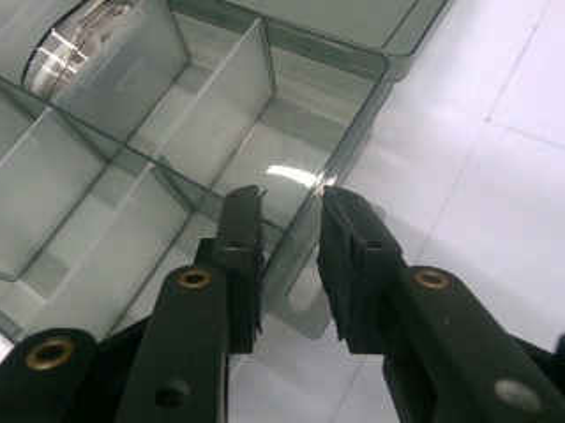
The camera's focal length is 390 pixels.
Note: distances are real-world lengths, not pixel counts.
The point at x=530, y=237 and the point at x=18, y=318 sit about 19.3 cm from each other.
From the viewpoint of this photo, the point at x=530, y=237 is 13.7 cm away.
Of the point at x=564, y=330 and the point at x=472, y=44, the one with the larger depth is the point at x=472, y=44.
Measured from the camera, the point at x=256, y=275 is 7.7 cm away.
